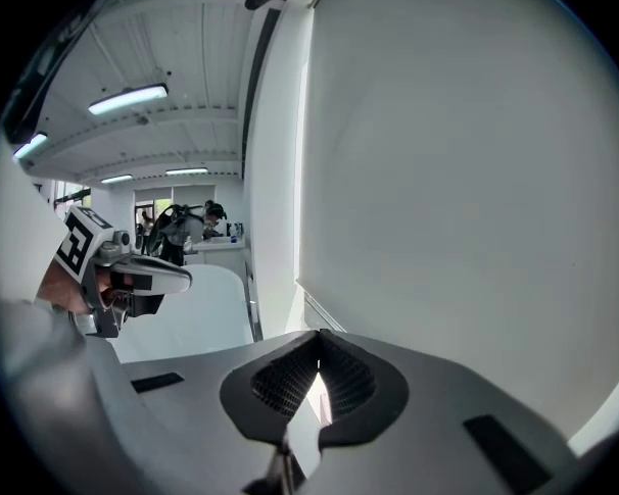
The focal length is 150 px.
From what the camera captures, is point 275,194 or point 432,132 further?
point 275,194

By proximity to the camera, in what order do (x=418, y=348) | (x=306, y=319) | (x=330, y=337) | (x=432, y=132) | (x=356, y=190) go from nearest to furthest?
(x=330, y=337)
(x=432, y=132)
(x=418, y=348)
(x=356, y=190)
(x=306, y=319)

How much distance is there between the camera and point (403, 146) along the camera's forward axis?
19.8 cm

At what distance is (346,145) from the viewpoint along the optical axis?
1.074 ft

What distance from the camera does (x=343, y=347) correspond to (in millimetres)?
80

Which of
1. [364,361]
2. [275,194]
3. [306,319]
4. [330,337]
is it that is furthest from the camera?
[306,319]

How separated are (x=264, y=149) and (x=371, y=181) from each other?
0.475m

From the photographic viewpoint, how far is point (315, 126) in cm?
46.9

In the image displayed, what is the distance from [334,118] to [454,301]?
49.5 centimetres

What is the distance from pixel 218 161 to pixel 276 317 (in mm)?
4596

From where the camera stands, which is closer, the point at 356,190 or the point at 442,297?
the point at 442,297

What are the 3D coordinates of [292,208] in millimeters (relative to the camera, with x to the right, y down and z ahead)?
(-69, -158, 621)

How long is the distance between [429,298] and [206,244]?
5.880 feet

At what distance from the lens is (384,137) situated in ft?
0.750

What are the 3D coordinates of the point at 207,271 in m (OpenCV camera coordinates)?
(-0.794, 0.186, 1.091)

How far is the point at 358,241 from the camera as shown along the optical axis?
31.9 centimetres

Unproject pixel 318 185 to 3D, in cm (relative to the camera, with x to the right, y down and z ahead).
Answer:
(2.6, -19.6, 46.8)

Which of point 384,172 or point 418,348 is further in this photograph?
point 384,172

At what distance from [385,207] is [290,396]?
27.8 centimetres

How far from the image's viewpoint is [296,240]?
643 millimetres

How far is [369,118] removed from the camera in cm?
25.2

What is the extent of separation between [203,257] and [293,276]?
4.579ft

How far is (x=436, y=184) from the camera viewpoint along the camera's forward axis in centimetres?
16.2
